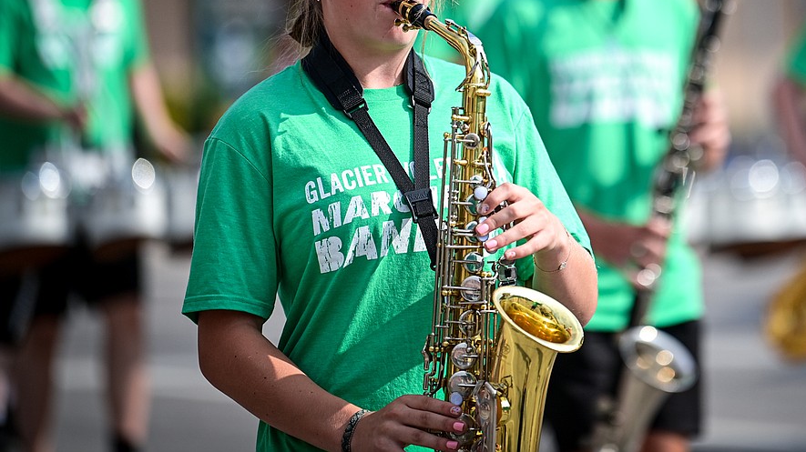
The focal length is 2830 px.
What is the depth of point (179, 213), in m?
11.969
